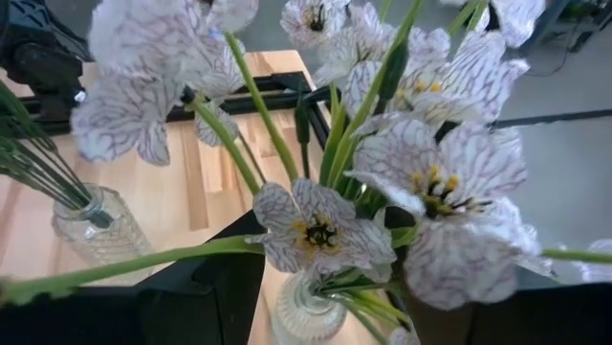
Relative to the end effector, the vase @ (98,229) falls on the left.
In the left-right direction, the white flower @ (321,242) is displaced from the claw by 0.2 in left.
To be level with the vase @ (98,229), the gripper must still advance 5.0 in.
